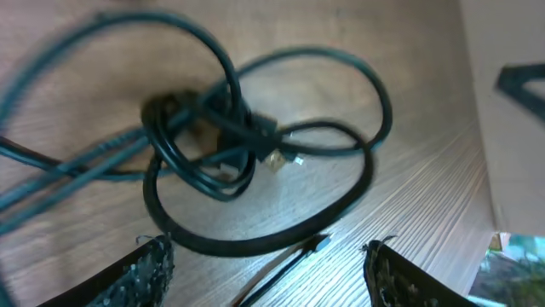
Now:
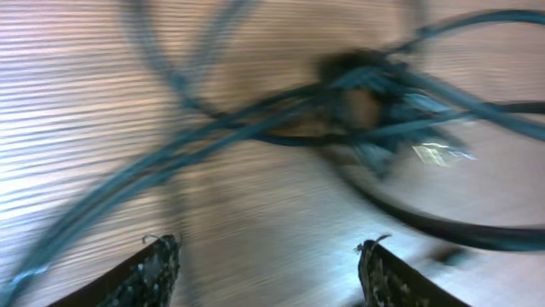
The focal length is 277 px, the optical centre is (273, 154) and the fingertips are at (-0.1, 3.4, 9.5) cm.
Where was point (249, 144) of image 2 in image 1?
[95, 184]
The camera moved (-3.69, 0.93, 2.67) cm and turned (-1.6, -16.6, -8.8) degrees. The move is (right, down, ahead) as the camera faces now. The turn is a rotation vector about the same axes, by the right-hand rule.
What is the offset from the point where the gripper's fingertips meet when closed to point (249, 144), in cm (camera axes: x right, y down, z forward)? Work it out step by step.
Match in image 1: (95, 184)
Lens distortion: small
Without the rotation = (95, 184) rotated by (1.6, 16.6, 8.8) degrees = (191, 155)
Parallax in x = 191 - 249 = -58 px
Pixels from centre = 191 - 273 = -82 px
Depth = (focal length × move right - pixels from centre × move ahead) / parallax = (277 × (-3.69) - (-82) × 2.67) / (-58) = (-1022.13 - (-218.94)) / (-58) = -803.19 / (-58) = 13.8 cm
Right of the camera = (x - centre x) × depth / focal length = (249 - 273) × 13.8 / 277 = -1.2 cm
Down from the camera = (y - centre y) × depth / focal length = (144 - 154) × 13.8 / 277 = -0.5 cm
From the fingertips = (right, down, depth) - fingertips = (-1.2, -0.5, 13.8) - (-0.1, 3.4, 9.5) = (-1.1, -3.9, 4.3) cm
Would the fingertips close on that exact spot? no
